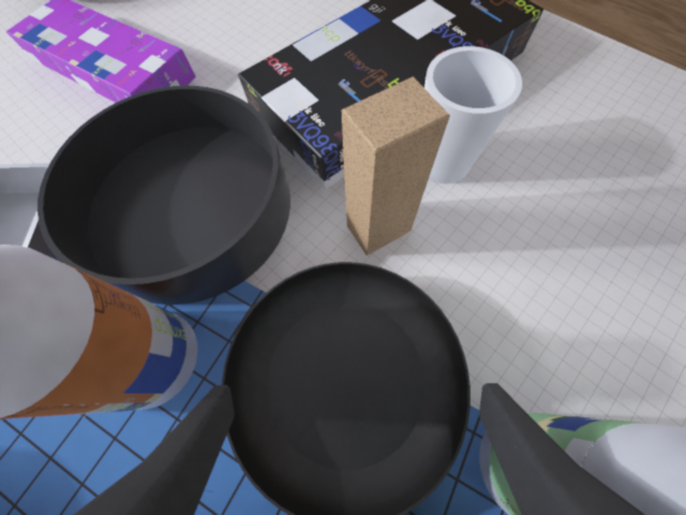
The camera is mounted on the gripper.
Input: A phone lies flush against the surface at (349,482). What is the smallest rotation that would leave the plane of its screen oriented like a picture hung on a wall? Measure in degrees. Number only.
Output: 60
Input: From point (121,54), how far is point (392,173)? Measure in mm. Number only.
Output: 277
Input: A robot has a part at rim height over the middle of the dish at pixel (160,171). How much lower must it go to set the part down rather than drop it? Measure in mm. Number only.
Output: 36
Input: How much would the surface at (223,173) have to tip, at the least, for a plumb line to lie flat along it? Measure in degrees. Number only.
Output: 90
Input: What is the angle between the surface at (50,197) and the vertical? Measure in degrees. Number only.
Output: 0
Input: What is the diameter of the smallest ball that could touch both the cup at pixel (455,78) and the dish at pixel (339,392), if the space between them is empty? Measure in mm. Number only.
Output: 89
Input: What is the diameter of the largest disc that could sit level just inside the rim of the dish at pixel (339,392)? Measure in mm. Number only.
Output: 127
